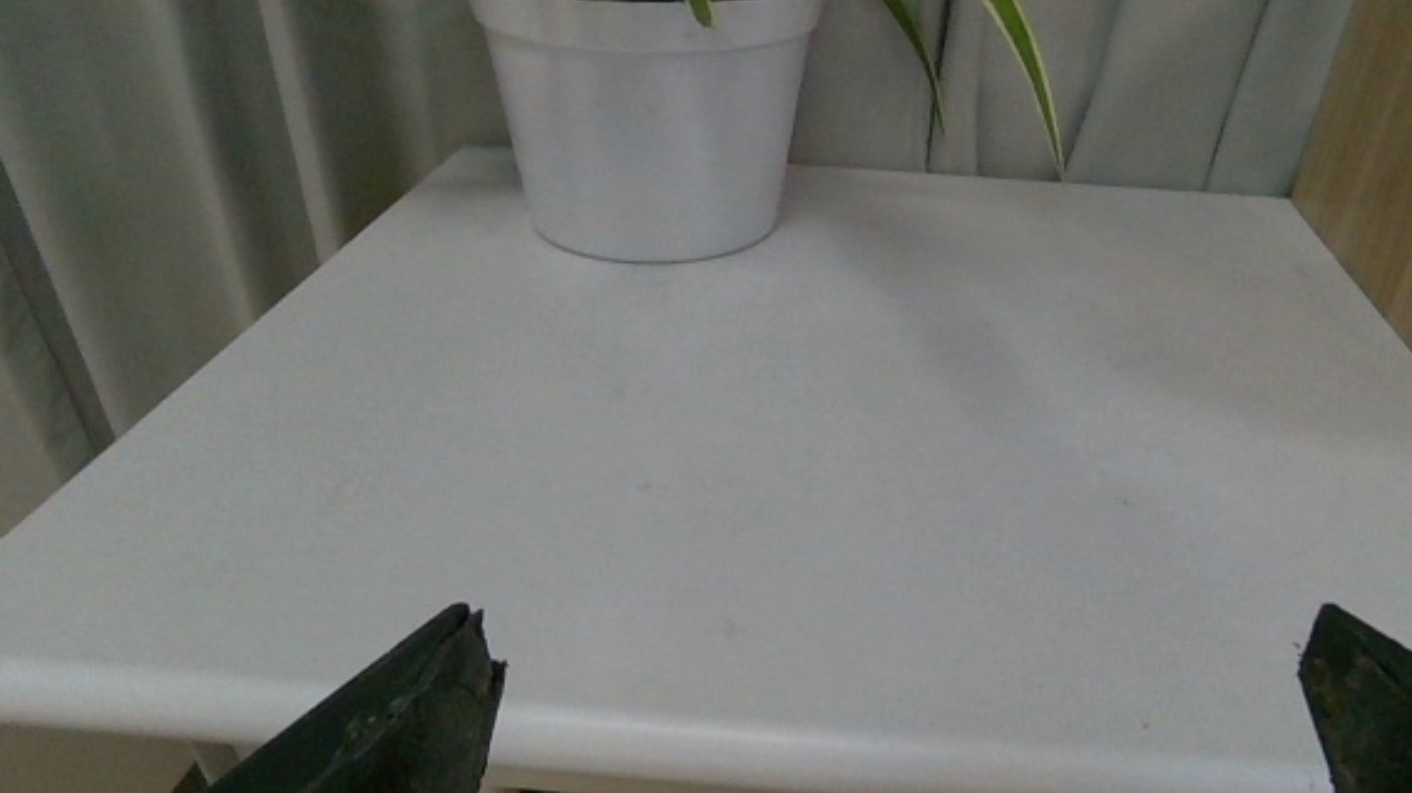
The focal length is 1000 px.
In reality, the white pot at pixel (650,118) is 0.146 metres wide.
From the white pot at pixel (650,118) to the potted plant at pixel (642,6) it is 0.055 metres.
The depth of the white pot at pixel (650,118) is 0.472 metres.
